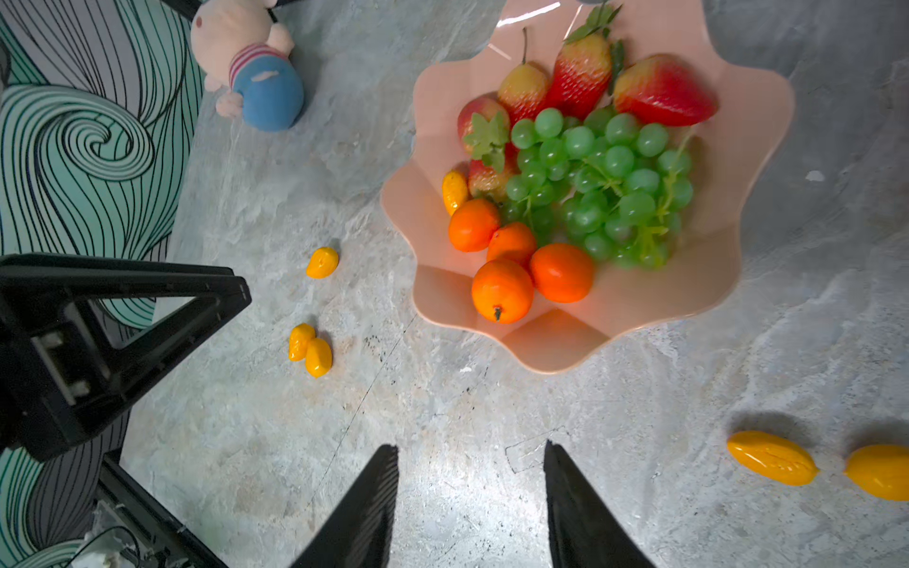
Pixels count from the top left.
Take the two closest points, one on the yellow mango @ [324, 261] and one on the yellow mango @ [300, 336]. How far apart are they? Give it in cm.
~5.0 centimetres.
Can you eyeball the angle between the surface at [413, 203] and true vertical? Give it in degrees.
~43°.
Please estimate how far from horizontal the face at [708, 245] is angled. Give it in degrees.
~46°.
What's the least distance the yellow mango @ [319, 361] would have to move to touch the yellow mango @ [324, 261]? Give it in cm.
~6.5 centimetres.
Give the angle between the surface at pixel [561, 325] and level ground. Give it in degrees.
~50°.
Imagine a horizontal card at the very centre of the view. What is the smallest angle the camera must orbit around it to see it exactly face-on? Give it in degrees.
~28°.
